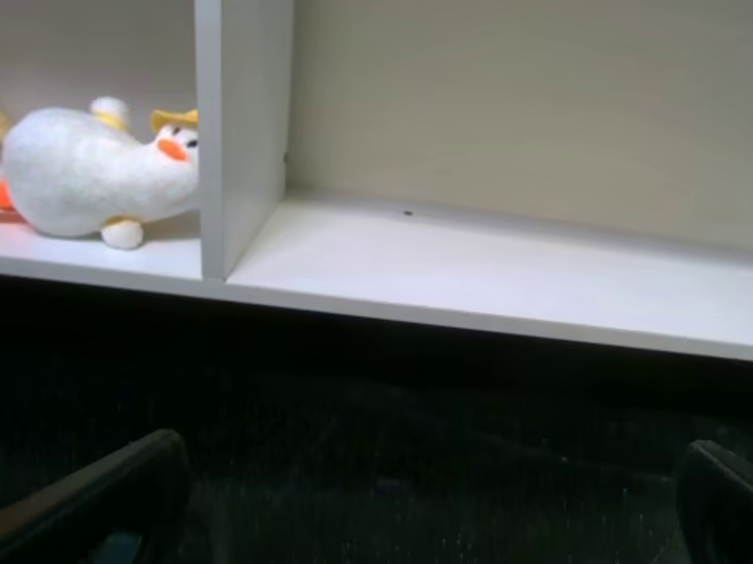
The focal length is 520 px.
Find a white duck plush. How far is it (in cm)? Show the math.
Pixel: (96, 182)
Edge pixels: (89, 234), (110, 99)
Size in pixels = sqrt((110 - 89)^2 + (234 - 99)^2) = 137 px
True size: about 8.4 cm
Distance from the camera = focal length * true size / size in pixels = 520 * 8.4 / 137 = 31.9 cm
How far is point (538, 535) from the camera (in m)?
0.298
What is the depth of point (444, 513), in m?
0.301
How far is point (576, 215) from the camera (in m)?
0.512
